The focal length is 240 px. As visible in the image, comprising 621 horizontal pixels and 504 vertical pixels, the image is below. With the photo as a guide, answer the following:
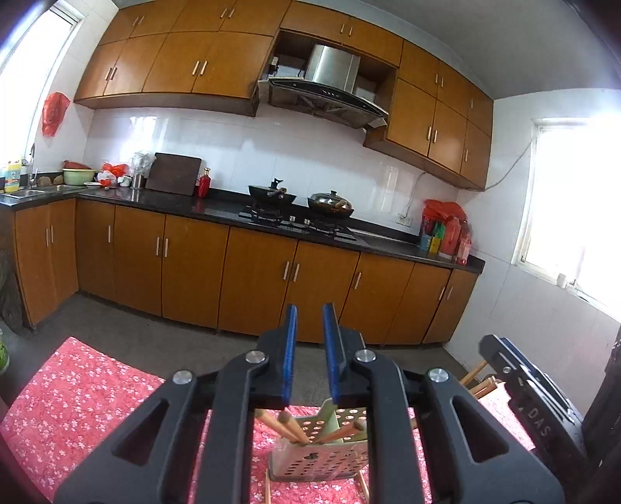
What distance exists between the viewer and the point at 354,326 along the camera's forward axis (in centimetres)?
155.0

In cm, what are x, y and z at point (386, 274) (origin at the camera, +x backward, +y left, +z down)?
(-147.5, -49.6, 13.6)

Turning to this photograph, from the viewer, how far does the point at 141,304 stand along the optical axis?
48.92 inches

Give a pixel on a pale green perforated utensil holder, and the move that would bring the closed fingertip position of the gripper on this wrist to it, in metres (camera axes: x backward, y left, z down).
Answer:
(322,454), offset (-0.057, -0.014, 0.180)

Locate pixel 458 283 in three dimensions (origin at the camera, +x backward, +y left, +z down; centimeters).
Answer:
(-162.6, -119.0, 24.3)

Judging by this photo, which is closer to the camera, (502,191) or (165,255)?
(165,255)

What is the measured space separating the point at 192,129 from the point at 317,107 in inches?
38.23

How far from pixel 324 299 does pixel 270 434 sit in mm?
1163

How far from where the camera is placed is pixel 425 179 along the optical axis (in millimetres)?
1952

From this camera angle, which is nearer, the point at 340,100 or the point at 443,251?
the point at 340,100

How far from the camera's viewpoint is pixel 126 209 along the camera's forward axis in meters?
1.071

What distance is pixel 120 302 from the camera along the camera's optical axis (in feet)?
3.974

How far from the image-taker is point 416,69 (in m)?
1.295

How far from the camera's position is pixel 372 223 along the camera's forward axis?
1973 millimetres

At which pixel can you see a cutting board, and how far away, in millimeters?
[175,175], 1520 millimeters

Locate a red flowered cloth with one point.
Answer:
(78, 403)

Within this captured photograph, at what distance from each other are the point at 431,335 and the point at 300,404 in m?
1.267

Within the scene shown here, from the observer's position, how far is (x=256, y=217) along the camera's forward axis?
54.66 inches

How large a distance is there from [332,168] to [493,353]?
1817 millimetres

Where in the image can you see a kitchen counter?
[217,206]

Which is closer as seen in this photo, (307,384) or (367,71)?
(307,384)
